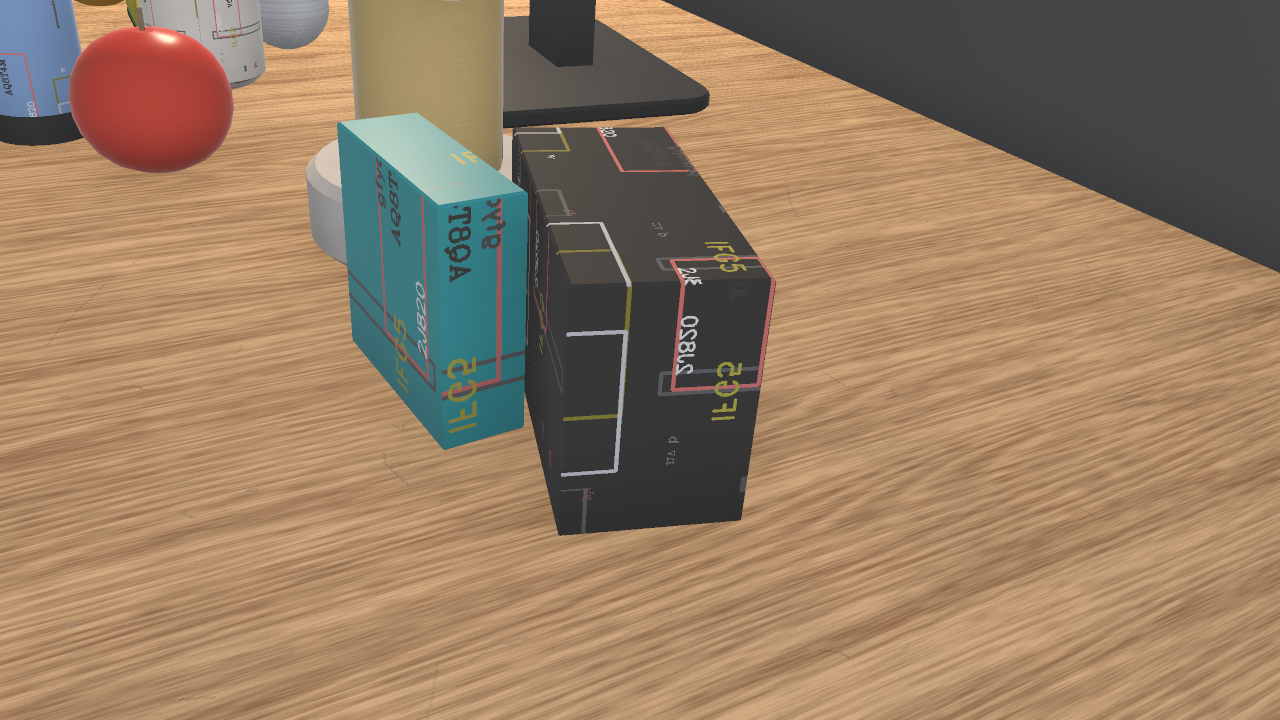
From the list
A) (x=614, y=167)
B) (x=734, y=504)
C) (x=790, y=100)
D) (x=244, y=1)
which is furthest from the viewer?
(x=790, y=100)

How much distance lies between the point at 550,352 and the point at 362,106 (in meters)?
0.187

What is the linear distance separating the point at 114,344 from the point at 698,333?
8.99 inches

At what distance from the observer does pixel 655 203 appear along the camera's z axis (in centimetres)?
32.7

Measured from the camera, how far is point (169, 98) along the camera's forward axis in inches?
19.49

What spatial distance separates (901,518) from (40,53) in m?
0.468

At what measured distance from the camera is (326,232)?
454 mm

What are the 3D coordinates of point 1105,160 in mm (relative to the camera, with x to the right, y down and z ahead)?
(254, -109, 594)

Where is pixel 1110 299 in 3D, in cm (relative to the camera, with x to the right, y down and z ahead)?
(20.9, -2.7, 48.4)

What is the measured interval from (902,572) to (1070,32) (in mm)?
405

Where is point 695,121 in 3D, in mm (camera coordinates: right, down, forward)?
(34, -145, 662)

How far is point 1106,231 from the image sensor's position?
0.554 metres

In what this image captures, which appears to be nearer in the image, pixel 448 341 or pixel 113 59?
pixel 448 341

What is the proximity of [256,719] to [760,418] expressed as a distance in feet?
0.633

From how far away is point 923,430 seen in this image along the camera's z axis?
380 millimetres

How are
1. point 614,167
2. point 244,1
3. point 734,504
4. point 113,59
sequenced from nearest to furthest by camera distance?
point 734,504, point 614,167, point 113,59, point 244,1

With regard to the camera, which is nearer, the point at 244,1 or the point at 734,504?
the point at 734,504

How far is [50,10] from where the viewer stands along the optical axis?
0.530m

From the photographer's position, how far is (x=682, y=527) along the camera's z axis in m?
0.325

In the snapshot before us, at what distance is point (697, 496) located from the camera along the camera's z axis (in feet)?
1.050

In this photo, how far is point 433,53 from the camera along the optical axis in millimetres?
424

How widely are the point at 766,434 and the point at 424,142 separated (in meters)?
0.149
